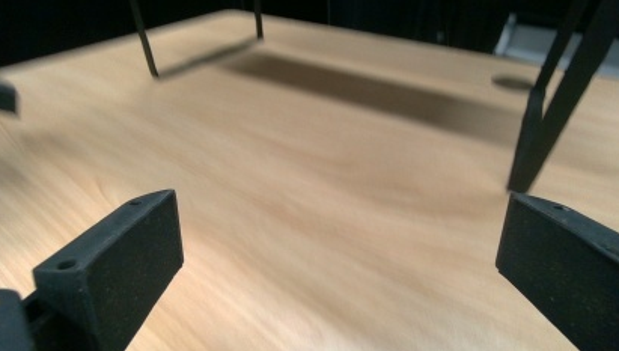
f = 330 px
### In terms of distance to the camera, which is greater: the spot at 259,133 or the spot at 250,253?
spot at 259,133

### In terms of distance to the camera, which is greater: the spot at 271,112 or the spot at 408,216?
spot at 271,112

### In terms of distance to the camera, which is greater: the spot at 470,324 or the spot at 91,148?
spot at 91,148

### What's the distance from my viewpoint to the spot at 336,201 (millimeters)? Number only.
262

